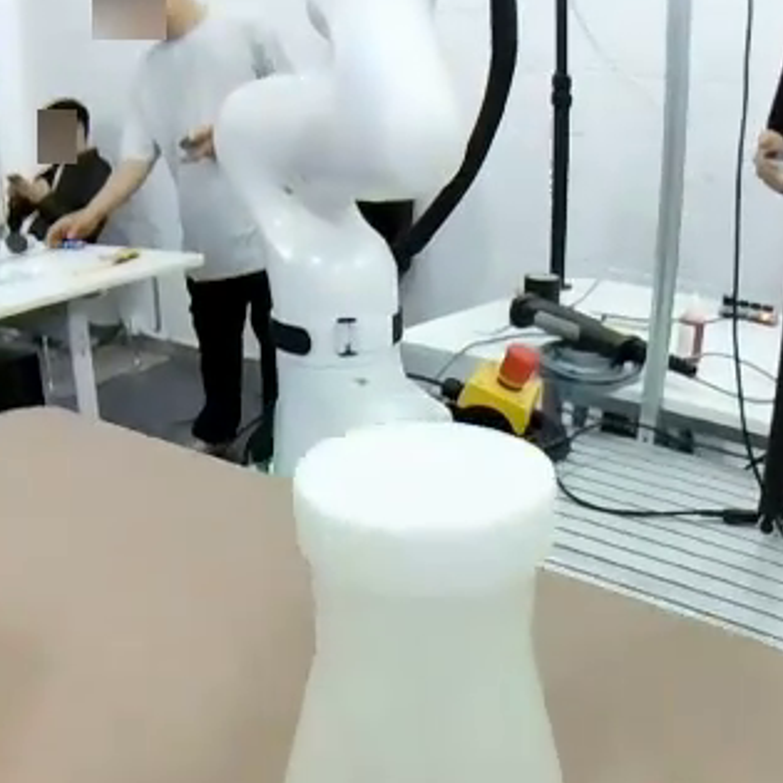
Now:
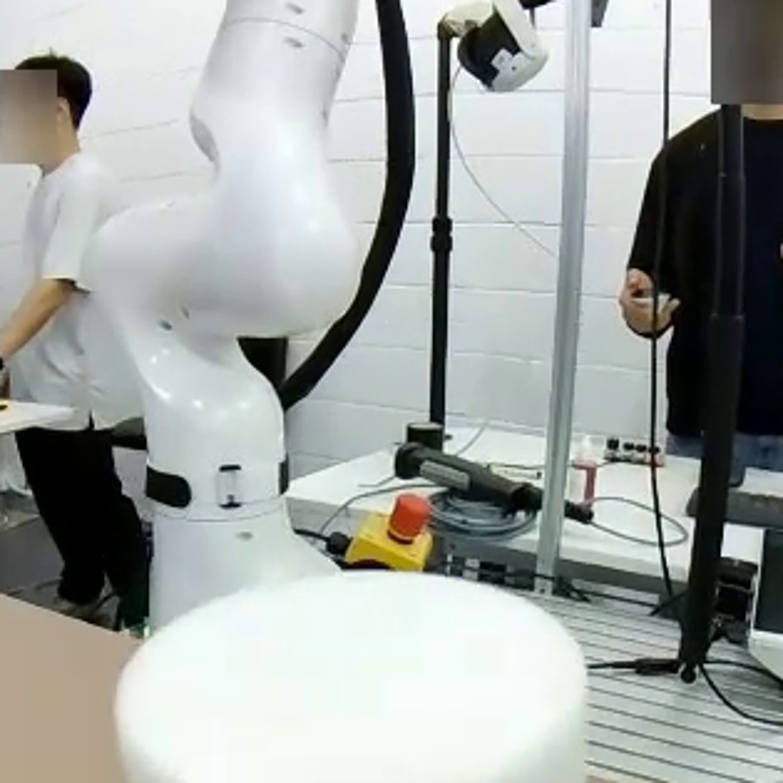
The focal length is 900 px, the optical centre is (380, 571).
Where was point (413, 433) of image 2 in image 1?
[531, 284]
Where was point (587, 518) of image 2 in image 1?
[692, 372]
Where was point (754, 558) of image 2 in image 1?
out of view
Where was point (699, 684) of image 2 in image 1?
[776, 536]
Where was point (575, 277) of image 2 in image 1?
[679, 146]
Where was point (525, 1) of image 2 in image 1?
out of view
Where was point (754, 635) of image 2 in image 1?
out of view
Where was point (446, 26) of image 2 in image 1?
out of view
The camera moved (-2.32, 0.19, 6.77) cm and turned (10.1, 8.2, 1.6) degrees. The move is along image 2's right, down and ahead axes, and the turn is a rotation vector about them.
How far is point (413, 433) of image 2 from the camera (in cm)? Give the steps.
Match in image 1: (531, 284)
Lens distortion: too large to triangulate
Depth ≈ 125.4 cm
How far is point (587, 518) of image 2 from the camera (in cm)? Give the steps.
Match in image 1: (692, 372)
Lens distortion: too large to triangulate
Depth ≈ 101.9 cm
